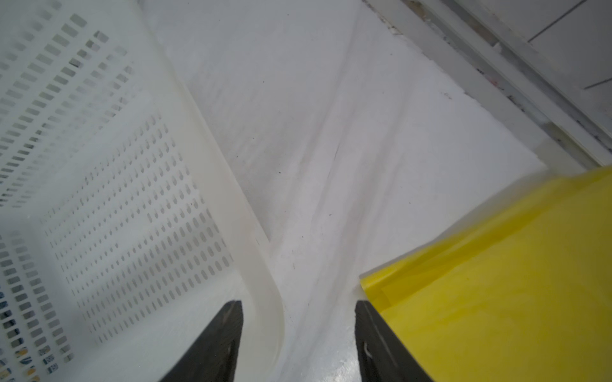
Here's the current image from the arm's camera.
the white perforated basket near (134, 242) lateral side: Left.
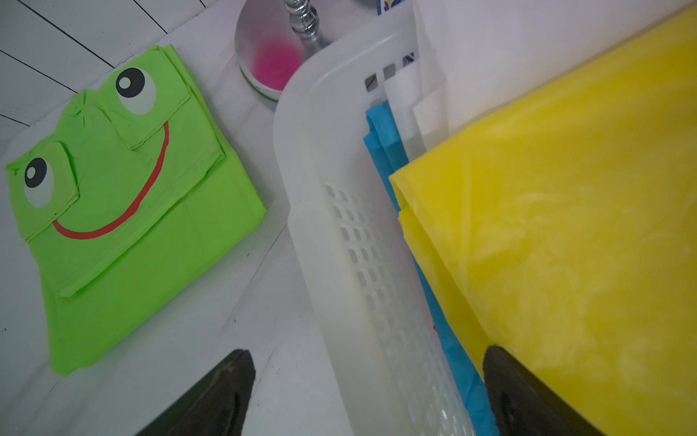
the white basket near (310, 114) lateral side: Left.
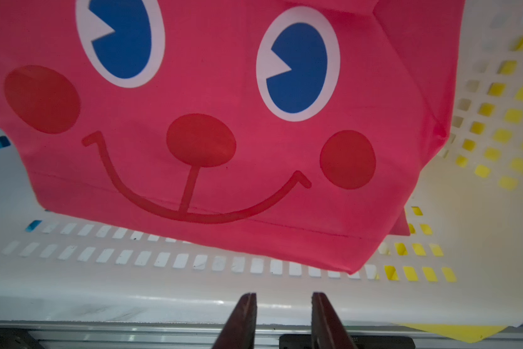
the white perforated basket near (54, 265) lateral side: Left.
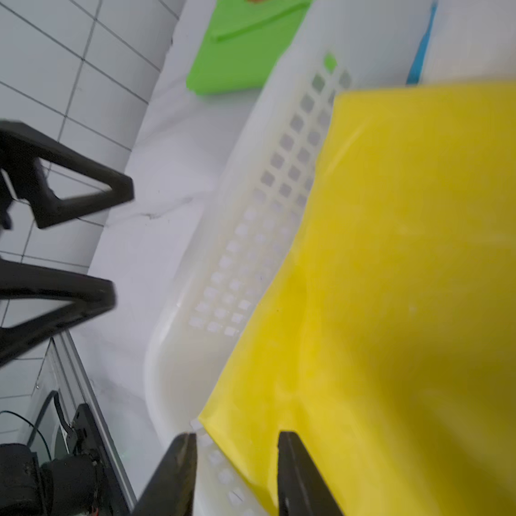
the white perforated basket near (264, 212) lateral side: Right.
